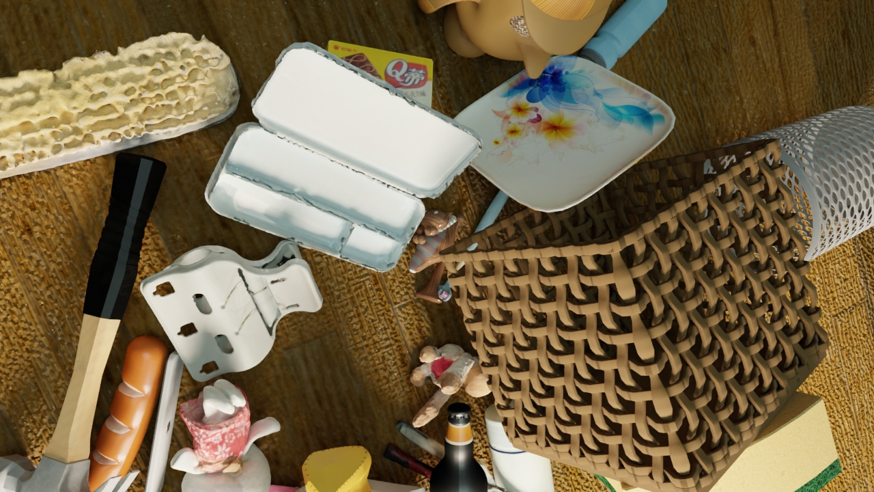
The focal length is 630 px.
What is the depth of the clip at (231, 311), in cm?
59.3
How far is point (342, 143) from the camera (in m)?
0.55
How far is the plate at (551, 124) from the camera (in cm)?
63.6
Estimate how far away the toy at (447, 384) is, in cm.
67.6
